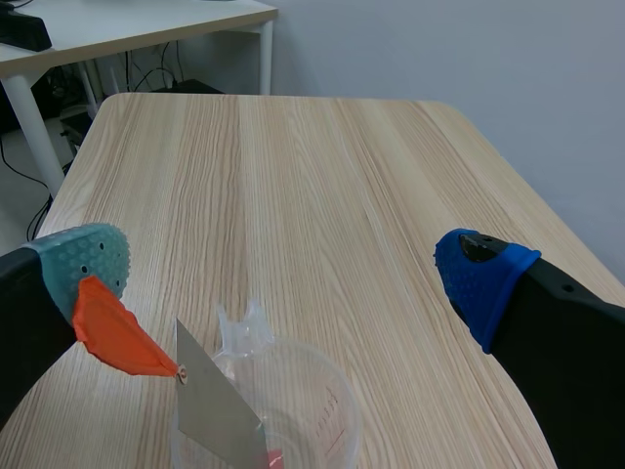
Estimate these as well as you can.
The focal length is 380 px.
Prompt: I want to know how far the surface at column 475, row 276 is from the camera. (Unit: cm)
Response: 9.8

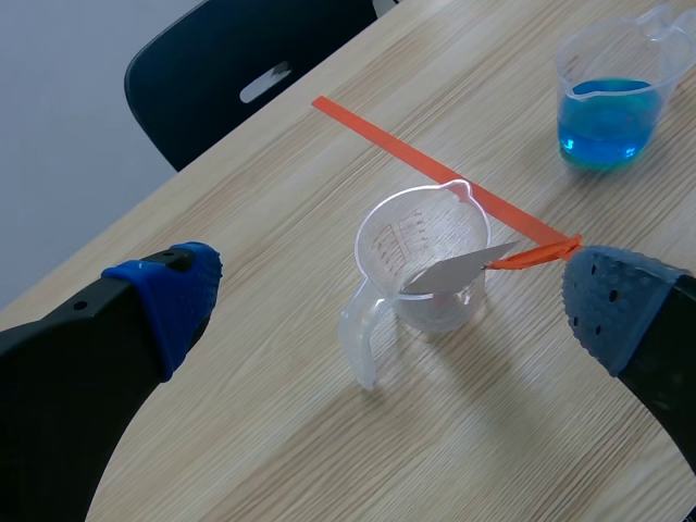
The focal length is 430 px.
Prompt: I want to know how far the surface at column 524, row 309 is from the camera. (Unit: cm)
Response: 33.5

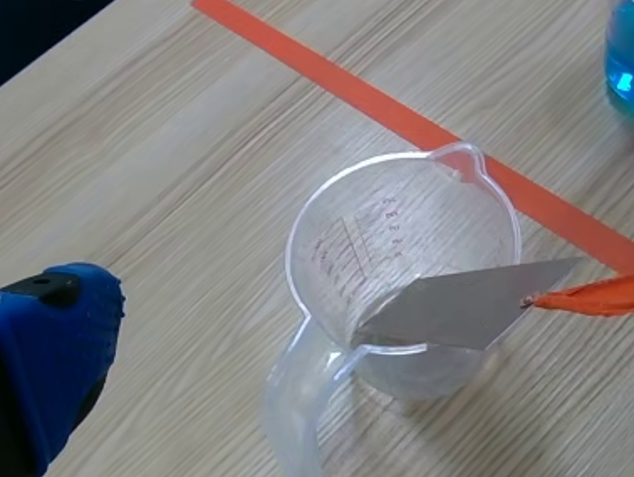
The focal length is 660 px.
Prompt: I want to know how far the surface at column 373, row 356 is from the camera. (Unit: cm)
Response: 24.7

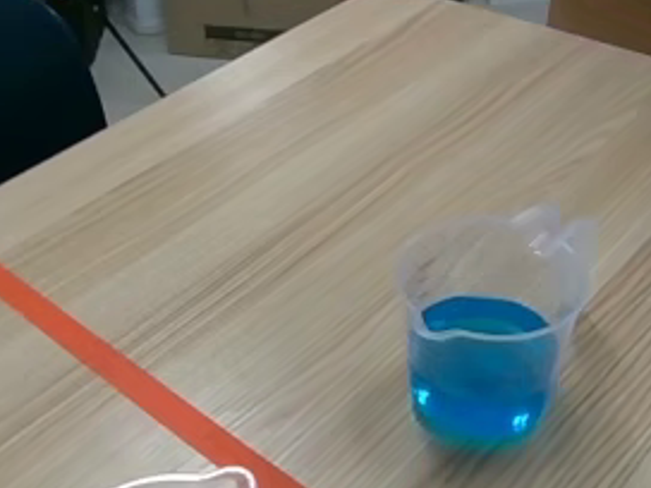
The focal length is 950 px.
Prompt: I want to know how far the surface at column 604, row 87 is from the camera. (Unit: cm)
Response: 79.8

